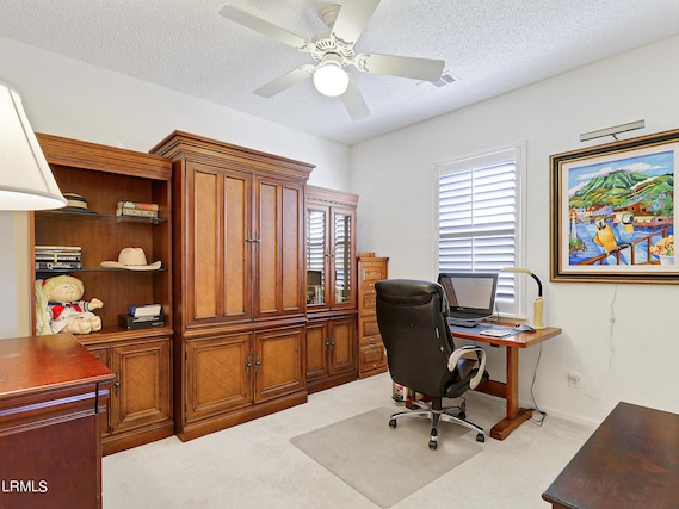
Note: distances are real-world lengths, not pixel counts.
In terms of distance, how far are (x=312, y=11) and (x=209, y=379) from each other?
2614 millimetres

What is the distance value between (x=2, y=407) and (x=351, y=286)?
11.1 feet

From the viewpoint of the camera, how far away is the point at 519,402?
3.27 m

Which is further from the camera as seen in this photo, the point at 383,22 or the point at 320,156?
the point at 320,156

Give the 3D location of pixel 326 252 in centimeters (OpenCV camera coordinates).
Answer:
(-14, -2, 393)

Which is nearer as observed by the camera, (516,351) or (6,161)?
(6,161)

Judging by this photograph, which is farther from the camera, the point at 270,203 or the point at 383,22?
the point at 270,203

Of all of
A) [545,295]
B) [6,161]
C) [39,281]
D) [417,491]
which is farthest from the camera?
[545,295]

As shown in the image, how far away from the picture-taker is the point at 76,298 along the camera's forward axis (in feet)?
8.38

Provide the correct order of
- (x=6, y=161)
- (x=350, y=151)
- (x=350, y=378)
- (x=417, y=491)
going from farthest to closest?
(x=350, y=151) > (x=350, y=378) > (x=417, y=491) > (x=6, y=161)

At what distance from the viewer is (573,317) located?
3.01 metres

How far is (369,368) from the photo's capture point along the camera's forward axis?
4.18 m

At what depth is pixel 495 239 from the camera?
3.49 m

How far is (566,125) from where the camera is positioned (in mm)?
3055

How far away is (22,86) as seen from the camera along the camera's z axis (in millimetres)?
2552

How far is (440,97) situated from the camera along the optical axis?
344 cm

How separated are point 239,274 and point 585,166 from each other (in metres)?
2.88

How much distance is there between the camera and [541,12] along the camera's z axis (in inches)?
89.7

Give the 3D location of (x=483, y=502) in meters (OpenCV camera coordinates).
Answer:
(0.76, 1.31, 1.97)

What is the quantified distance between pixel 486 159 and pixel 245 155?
222cm

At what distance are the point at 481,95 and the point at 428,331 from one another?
7.58 ft

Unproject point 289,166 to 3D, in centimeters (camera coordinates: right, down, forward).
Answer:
(-45, -78, 329)

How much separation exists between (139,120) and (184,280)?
1466 mm
